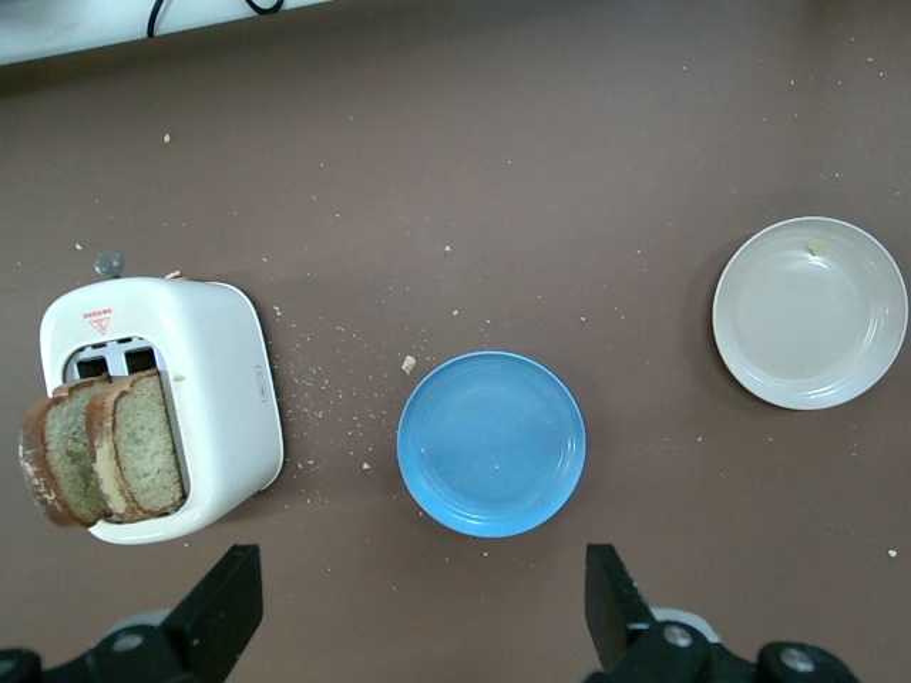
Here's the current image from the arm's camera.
If you had to point to where the white toaster isn't, would you point right or left of centre?
A: left B: right
Answer:
B
If I pad the canvas so the white toaster ends up centred, which side needs the extra padding, right or left?
A: left B: right
Answer:
A
